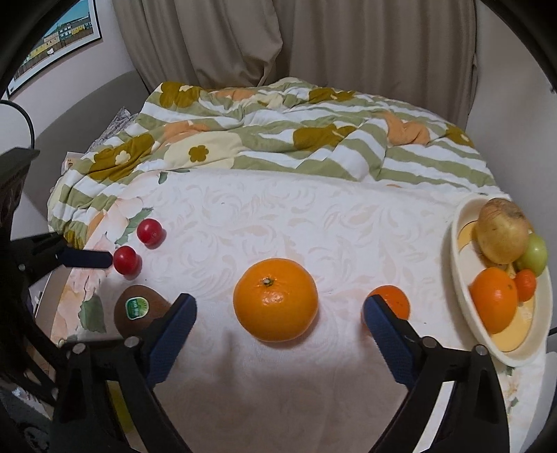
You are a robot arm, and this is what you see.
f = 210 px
Suppose the large orange at x=275, y=298 stays put and the small mandarin at x=393, y=299 is blown away from it. Would the small mandarin at x=393, y=299 drift to the right in the photo? Return JSON.
Answer:
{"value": "yes"}
With x counting up from the image's left edge, would assigning the kiwi's x to the large orange at x=275, y=298 by mistake give an x that is too large or too small? Return JSON.
Answer:
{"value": "too small"}
